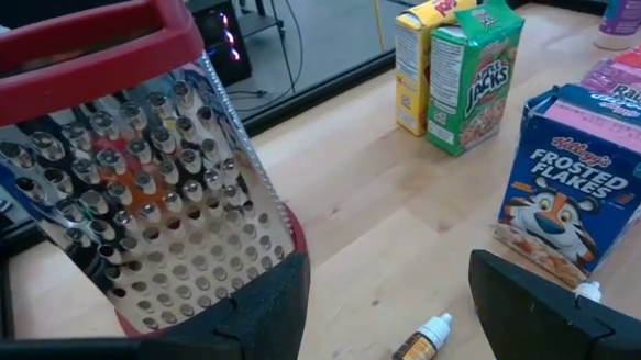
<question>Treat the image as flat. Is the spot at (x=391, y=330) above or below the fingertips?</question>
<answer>Below</answer>
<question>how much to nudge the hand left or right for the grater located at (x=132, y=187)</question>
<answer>Left by 12.6 cm</answer>
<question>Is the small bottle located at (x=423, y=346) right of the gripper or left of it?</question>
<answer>Right</answer>
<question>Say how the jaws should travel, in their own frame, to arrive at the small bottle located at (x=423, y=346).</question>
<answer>Right by 3.2 cm / down by 10.5 cm / forward by 8.0 cm</answer>
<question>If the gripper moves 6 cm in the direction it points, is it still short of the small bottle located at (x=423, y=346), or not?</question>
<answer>Yes</answer>
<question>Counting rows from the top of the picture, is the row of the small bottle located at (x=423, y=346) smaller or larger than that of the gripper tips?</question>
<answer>Larger</answer>
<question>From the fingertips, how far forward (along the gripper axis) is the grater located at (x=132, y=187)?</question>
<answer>7.8 cm</answer>
